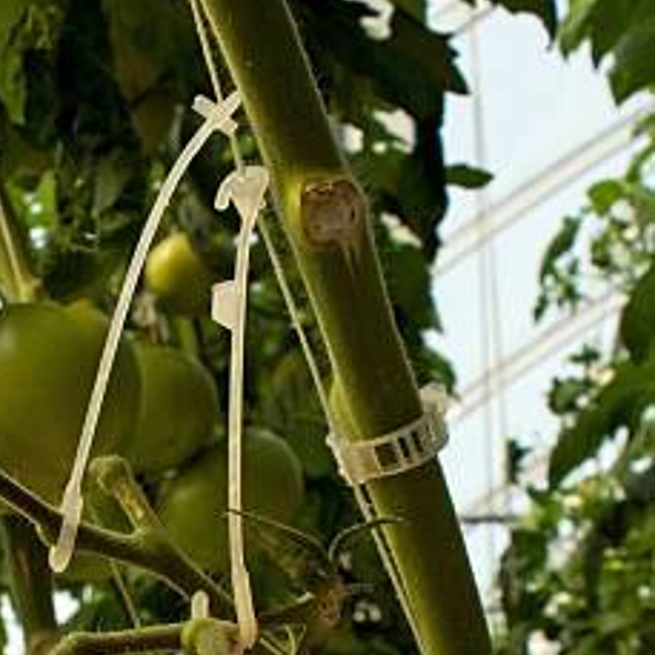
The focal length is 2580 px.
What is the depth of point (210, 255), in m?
0.87
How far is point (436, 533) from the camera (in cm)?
47.2
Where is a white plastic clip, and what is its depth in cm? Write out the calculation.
Position in the image: (235, 321)
Edge pixels: (241, 647), (247, 167)
Apparent size = sqrt((247 - 241)**2 + (647 - 167)**2) = 480 px
Physical size ~ 9.2 cm
Distance = focal length * physical size / apparent size = 2580 * 9.2 / 480 = 49.4 cm
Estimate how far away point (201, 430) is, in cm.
79.1
